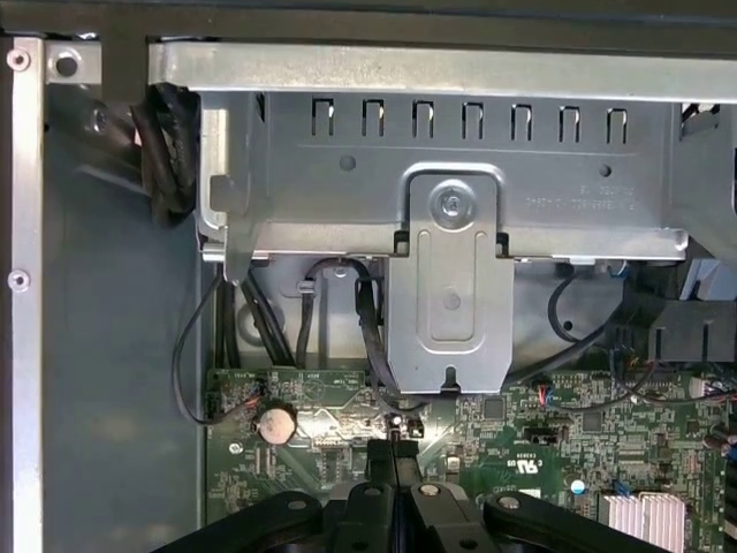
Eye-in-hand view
### Tell which is farther away: the spot at x=410, y=101 or the coin battery at x=274, y=423.
the coin battery at x=274, y=423

### How far is the steel bracket at x=449, y=289 from me, looking through this camera?
17.5 centimeters

### Which object has the greater depth, the spot at x=33, y=280 or the spot at x=98, y=259?
the spot at x=98, y=259

### How far are the coin battery at x=274, y=423 and the steel bracket at x=449, y=289 from each other?
13.4 centimeters

### Which object, the spot at x=355, y=173 or the spot at x=690, y=409, has more distance to the camera?
the spot at x=690, y=409

### Can you estimate how far the spot at x=355, y=173 is from the spot at x=643, y=235?
11.7 centimeters

### Checking: how far is the spot at x=643, y=235 from my camera right now?
18.0 centimeters

